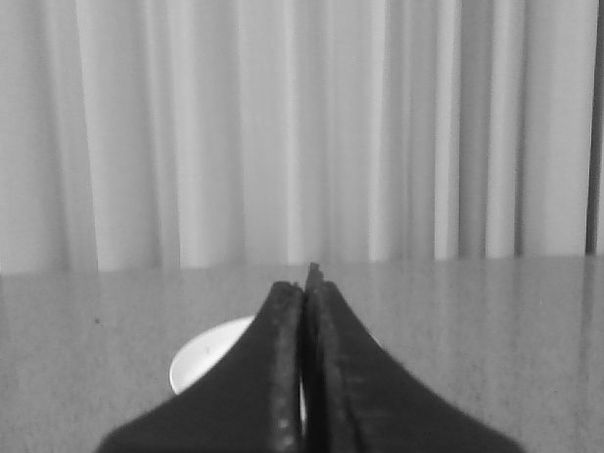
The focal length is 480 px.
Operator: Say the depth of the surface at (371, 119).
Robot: 29.1 in
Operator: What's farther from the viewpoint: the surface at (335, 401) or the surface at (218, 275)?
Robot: the surface at (218, 275)
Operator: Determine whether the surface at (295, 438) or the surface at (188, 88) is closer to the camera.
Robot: the surface at (295, 438)
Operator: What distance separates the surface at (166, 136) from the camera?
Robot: 29.5 in
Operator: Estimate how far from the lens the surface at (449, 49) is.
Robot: 28.2 in
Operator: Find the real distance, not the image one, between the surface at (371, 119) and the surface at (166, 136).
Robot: 12.6 in
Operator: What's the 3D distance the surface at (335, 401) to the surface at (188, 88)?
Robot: 27.9 in
